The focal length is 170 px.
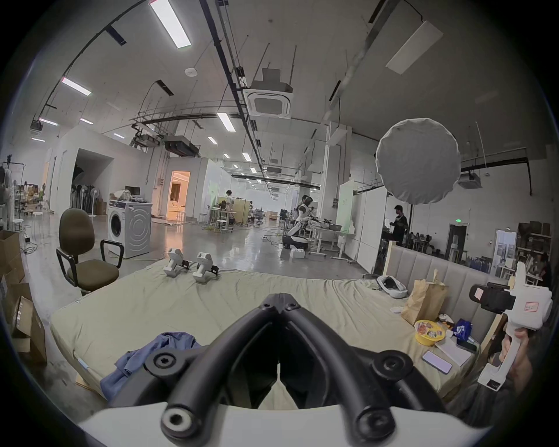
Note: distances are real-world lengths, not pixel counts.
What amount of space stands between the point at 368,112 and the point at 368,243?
4.893 m

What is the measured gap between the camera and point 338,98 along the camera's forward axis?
3.528m

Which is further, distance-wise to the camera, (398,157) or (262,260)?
(262,260)

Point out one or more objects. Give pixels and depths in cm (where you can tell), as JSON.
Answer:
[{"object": "office chair", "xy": [83, 248]}, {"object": "pale green sheet", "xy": [242, 306], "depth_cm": 76.3}, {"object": "crumpled blue shirt", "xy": [133, 364]}]

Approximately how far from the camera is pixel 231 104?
5.060 meters

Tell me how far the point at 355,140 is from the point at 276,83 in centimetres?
532.1

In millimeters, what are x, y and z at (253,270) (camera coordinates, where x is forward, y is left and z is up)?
(2658, 428, -773)

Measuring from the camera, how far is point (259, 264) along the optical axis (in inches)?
121.33

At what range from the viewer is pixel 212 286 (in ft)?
3.000

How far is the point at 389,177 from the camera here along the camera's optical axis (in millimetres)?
1276

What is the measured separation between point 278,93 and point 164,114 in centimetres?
650.4

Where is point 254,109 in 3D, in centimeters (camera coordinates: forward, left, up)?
(321.3, 59.0, 266.9)

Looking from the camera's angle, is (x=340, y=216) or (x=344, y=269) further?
(x=340, y=216)

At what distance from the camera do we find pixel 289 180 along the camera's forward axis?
319.61 inches

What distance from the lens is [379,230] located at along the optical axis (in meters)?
2.804

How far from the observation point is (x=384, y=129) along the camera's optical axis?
5.222m

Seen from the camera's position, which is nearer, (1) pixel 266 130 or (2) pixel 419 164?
(2) pixel 419 164

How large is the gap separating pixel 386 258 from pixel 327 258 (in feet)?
9.093
